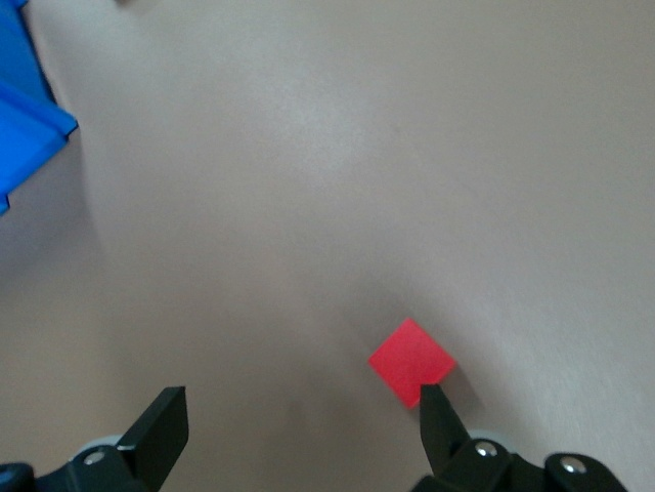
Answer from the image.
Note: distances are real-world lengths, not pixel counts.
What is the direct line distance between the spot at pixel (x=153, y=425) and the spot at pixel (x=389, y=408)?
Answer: 16.2 centimeters
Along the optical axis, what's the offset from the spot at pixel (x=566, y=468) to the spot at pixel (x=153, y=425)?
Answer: 2.6 centimeters
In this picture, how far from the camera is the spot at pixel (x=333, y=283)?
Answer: 28.1 centimeters
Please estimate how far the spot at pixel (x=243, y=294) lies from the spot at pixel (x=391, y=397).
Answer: 13.2 centimeters
